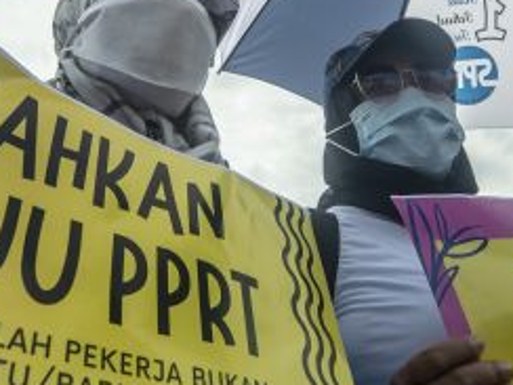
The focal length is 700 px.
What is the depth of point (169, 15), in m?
0.685
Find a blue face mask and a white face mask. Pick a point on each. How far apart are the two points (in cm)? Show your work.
Blue face mask: pixel (408, 131), depth ≈ 80.7 cm
White face mask: pixel (144, 47), depth ≈ 66.0 cm
Difference in the image plane ≈ 28.2 cm
Depth difference = 80.7 − 66.0 = 14.7 cm
Straight-line distance = √(difference in the image plane² + depth difference²) = √(28.2² + 14.7²) = 31.8 cm
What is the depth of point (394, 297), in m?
0.616
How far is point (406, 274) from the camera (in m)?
0.637
